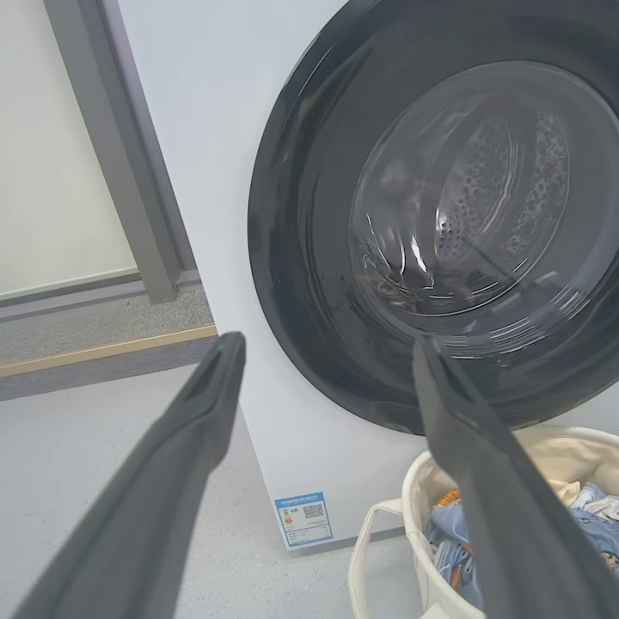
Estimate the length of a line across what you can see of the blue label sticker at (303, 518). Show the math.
Actual span ≈ 6.4 cm
Endpoints: (281, 524), (327, 513)
Span in the image = √((327 − 281)² + (524 − 513)²) = 47 px
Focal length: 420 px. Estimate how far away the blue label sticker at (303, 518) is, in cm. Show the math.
Distance = focal length × actual span / span in the image = 420 × 6.4 / 47 = 57.2 cm
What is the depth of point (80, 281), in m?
1.18
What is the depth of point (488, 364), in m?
0.47
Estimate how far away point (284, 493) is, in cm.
53.8
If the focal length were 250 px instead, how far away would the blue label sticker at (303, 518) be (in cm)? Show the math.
Distance = focal length × actual span / span in the image = 250 × 6.4 / 47 = 34.0 cm
